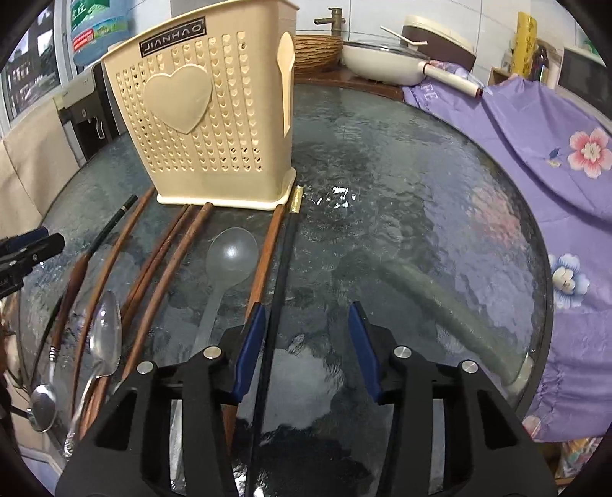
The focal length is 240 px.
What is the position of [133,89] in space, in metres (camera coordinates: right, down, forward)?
(-0.123, -0.113, 0.105)

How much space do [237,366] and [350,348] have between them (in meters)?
0.069

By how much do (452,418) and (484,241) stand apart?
0.175m

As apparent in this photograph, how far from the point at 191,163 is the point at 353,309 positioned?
0.156m

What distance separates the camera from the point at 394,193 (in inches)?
8.04

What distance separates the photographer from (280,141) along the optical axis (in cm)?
15.2

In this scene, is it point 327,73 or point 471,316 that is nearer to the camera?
point 471,316

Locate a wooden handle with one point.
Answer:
[72,283]

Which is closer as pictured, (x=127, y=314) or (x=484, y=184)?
(x=127, y=314)

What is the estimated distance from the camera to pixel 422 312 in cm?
13.0

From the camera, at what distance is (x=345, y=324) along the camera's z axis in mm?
128

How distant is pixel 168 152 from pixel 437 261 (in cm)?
22.5

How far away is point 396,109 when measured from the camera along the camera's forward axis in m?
0.389

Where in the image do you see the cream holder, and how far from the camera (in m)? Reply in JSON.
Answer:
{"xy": [199, 115], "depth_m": 0.126}

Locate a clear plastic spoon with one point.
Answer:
(230, 259)

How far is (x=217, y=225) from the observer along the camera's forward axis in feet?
0.583

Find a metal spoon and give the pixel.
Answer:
[105,335]

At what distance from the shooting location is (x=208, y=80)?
0.106m

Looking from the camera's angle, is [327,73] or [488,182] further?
[327,73]

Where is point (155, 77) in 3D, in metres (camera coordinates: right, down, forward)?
(-0.098, -0.111, 0.100)

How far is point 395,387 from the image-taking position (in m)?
0.062
